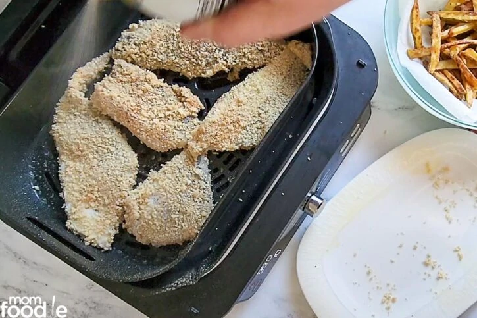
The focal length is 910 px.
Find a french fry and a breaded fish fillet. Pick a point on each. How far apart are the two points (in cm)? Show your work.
French fry: pixel (435, 43), depth ≈ 93.3 cm
Breaded fish fillet: pixel (92, 161), depth ≈ 91.0 cm
Gap in the image plane ≈ 37.1 cm
Depth gap = 93.3 - 91.0 = 2.3 cm
Total distance = √(gap in the image plane² + depth gap²) = √(37.1² + 2.3²) = 37.2 cm
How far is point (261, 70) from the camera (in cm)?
92.3
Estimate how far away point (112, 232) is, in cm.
89.7
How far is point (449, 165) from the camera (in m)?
0.972
